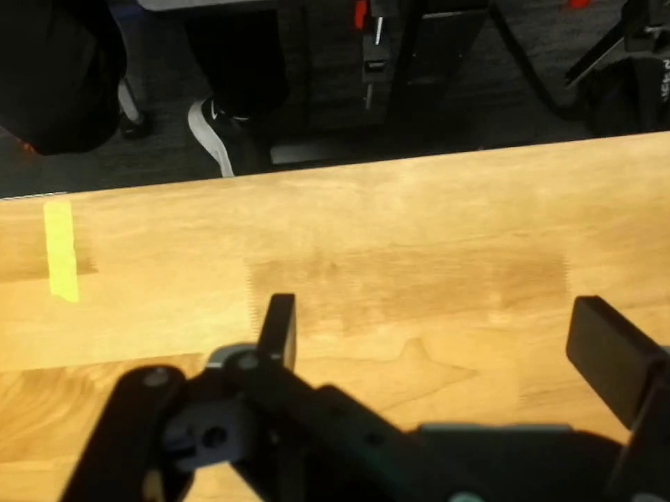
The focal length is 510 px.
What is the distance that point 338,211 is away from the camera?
449 mm

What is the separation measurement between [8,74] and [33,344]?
15.65 inches

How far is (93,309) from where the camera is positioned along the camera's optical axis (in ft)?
1.491

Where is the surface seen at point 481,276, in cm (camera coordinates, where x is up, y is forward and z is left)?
(-2.2, 44.1, -12.6)

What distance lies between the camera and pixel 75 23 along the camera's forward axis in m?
0.742

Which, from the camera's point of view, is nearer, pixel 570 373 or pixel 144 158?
pixel 570 373

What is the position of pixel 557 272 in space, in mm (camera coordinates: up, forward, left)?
(-18, 439, -191)

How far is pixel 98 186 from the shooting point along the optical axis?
1284 millimetres

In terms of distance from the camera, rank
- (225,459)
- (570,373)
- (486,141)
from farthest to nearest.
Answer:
(486,141), (570,373), (225,459)

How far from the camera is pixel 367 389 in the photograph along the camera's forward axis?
43.6 cm

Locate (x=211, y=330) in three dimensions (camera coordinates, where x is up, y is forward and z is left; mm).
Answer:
(-70, 448, 108)

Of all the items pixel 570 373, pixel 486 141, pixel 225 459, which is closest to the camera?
pixel 225 459

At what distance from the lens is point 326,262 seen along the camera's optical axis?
0.446 meters

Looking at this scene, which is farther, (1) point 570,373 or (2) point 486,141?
(2) point 486,141

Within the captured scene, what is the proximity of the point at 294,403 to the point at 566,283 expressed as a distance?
0.401 meters

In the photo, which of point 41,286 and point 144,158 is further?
point 144,158

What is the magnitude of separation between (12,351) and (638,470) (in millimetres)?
508

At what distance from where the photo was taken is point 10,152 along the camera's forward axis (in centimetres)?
129.5

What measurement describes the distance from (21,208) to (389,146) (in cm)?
90.8

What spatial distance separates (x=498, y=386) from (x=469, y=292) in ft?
0.272

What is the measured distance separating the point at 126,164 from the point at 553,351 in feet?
3.762

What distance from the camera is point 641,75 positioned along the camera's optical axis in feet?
3.694

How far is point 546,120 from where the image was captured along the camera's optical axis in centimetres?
123.9
